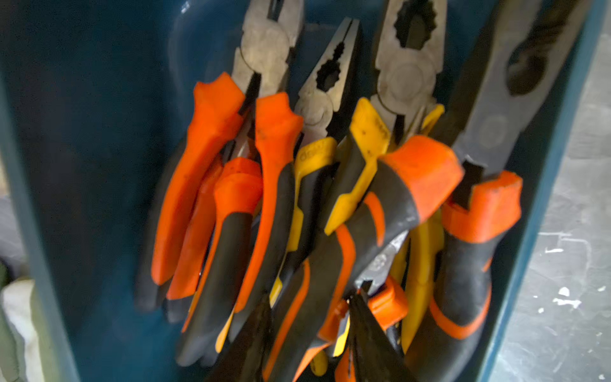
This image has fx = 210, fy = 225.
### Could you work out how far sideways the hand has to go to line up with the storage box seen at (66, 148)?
Probably 7.8 centimeters to the left.

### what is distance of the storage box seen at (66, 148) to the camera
6.9 centimeters, roughly.

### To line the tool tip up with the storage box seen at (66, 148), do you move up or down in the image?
Shift up.

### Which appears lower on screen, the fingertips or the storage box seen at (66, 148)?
The fingertips are lower in the frame.

